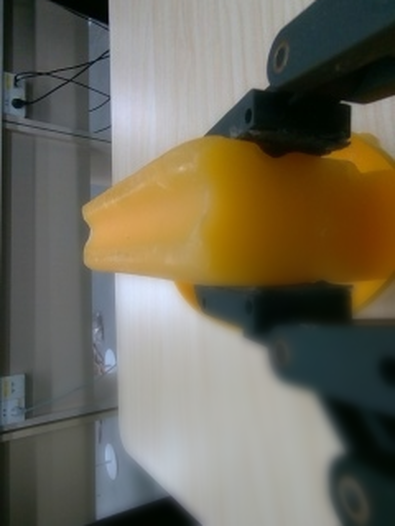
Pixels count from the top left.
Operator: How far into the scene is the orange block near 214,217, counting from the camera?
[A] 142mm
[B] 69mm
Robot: B
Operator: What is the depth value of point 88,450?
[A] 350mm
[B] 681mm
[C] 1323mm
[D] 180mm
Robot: C
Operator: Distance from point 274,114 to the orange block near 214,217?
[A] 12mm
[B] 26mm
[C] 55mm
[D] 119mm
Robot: B
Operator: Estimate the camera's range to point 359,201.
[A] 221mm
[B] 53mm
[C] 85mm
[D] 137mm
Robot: C
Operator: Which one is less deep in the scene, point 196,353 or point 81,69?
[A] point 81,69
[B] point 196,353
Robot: B
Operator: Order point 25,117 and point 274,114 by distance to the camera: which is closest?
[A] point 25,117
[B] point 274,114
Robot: B
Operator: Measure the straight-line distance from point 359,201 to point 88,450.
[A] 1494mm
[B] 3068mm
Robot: A
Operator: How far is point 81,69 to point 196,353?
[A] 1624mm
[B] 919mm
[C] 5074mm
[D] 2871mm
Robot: A
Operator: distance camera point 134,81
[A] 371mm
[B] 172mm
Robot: A
